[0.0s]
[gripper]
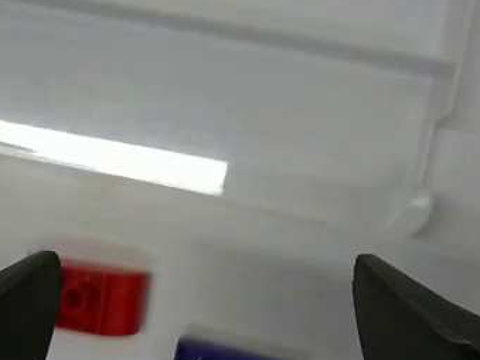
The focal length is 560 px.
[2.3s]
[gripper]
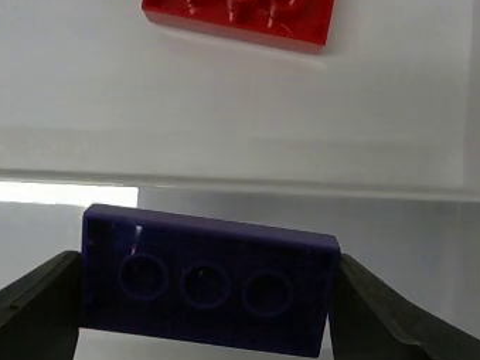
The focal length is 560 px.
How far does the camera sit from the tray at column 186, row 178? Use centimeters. 21.1 cm
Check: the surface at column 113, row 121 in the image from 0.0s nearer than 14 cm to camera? nope
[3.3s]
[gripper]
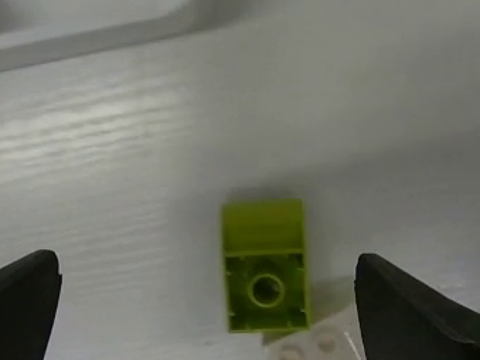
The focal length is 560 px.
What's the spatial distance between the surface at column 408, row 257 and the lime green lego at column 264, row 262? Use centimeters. 6.1 cm
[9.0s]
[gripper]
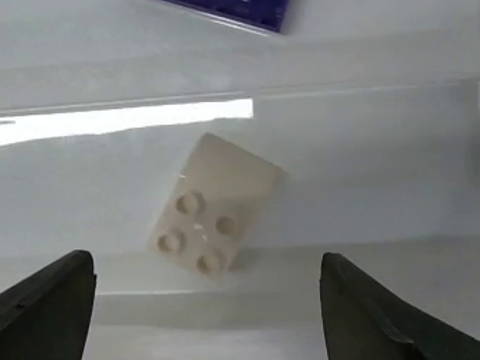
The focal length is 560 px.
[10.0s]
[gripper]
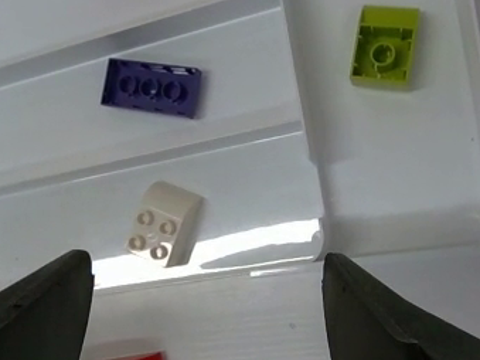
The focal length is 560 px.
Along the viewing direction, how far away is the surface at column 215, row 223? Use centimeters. 35.2 cm
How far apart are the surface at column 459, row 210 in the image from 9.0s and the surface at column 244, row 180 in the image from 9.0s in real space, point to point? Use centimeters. 8.2 cm
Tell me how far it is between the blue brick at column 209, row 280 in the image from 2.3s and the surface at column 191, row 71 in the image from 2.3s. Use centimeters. 10.1 cm
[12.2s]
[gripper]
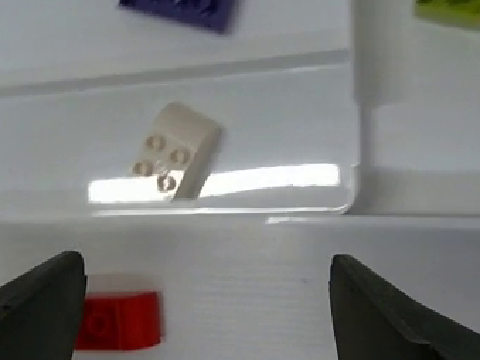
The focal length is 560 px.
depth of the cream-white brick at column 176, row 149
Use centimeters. 29.9 cm
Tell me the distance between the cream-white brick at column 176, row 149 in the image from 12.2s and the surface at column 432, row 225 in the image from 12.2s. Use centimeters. 13.9 cm
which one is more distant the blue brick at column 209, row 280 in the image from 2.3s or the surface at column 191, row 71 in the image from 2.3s the surface at column 191, row 71 in the image from 2.3s
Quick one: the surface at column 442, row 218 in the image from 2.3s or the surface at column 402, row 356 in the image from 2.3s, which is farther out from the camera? the surface at column 442, row 218 in the image from 2.3s
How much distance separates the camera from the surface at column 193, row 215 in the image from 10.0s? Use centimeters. 35.2 cm
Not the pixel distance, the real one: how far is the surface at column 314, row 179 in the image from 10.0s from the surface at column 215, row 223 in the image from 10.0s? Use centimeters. 6.8 cm
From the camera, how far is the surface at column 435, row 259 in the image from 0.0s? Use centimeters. 27.4 cm
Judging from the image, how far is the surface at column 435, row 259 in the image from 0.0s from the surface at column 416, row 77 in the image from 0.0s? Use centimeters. 8.9 cm
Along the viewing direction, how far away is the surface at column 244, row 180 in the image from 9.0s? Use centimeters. 20.7 cm
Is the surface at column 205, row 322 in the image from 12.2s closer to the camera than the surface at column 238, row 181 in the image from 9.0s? nope
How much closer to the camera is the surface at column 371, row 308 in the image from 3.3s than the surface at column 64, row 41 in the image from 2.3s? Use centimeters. 7.6 cm
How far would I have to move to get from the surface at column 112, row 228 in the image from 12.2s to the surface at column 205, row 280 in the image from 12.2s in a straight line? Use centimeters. 6.7 cm
